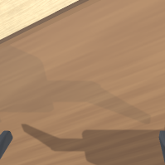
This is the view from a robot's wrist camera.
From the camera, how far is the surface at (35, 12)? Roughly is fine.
93 cm
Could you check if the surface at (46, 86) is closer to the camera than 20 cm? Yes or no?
yes
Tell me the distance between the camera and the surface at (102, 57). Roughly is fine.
11 cm
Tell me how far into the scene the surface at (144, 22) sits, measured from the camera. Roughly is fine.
10 cm
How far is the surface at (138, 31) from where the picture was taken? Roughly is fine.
10 cm
